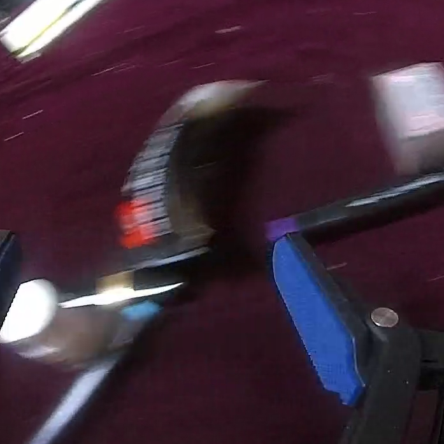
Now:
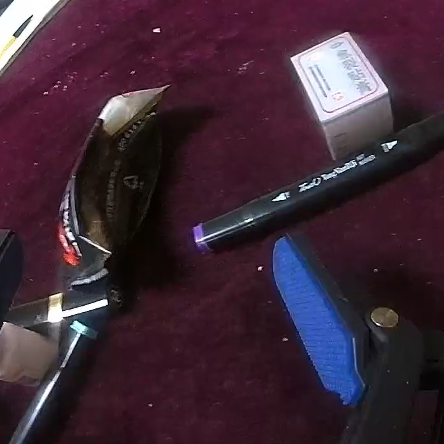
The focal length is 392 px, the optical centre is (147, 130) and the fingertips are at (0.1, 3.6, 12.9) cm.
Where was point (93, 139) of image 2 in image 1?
[186, 123]
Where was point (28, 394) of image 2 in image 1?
[67, 378]
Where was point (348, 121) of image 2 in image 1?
[429, 141]
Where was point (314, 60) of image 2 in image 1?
[399, 81]
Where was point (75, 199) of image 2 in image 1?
[168, 178]
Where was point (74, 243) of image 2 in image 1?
[151, 222]
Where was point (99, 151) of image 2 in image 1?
[190, 131]
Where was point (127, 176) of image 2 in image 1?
[202, 164]
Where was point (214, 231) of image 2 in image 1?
[295, 227]
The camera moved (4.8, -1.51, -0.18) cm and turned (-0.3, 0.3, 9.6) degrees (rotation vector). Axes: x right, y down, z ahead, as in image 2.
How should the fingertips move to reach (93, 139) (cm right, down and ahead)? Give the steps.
In image 1: (186, 123)
Lens distortion: small
Corrected for the turn = (186, 123) rotated by (0.3, -0.3, -9.6) degrees = (182, 115)
Disparity in x = 182 - 93 = 89 px
Pixels from centre = 182 - 147 = 35 px
Depth = (focal length * move right - pixels from centre * move ahead) / disparity = (392 * 4.8 - 35 * (-0.18)) / 89 = (1881.6 - (-6.3)) / 89 = 1887.9 / 89 = 21.2 cm
Right of the camera = (x - centre x) * depth / focal length = (93 - 147) * 21.2 / 392 = -2.9 cm
Down from the camera = (y - centre y) * depth / focal length = (139 - 130) * 21.2 / 392 = 0.5 cm
Offset = (right, down, depth) - fingertips = (-2.9, 0.5, 21.2) - (0.1, 3.6, 12.9) = (-3.0, -3.1, 8.3) cm
Between the fingers? no
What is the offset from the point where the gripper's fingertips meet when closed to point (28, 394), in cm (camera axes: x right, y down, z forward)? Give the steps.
In image 1: (67, 378)
Lens distortion: too large to triangulate
Estimated depth ≈ 18.9 cm
Right of the camera ≈ -7.1 cm
Down from the camera ≈ 15.9 cm
Offset = (right, down, depth) - fingertips = (-7.1, 15.9, 18.9) - (0.1, 3.6, 12.9) = (-7.2, 12.3, 6.0) cm
Between the fingers? no
